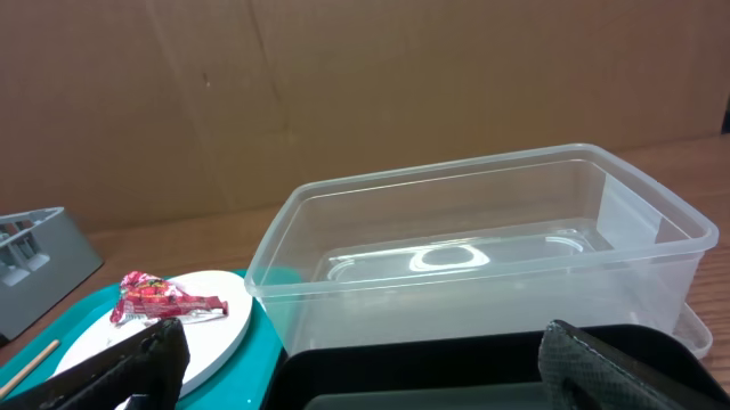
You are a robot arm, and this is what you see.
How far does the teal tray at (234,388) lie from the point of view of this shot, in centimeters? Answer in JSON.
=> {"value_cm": 31.2}
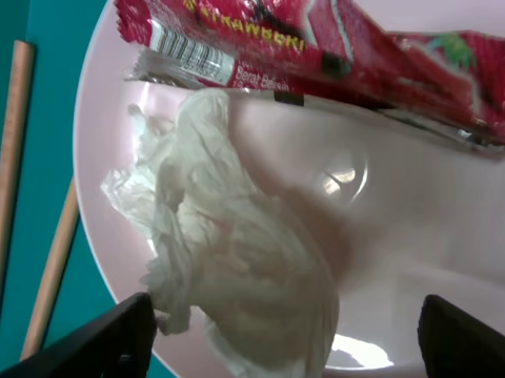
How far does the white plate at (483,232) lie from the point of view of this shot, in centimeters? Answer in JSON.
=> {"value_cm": 10.6}
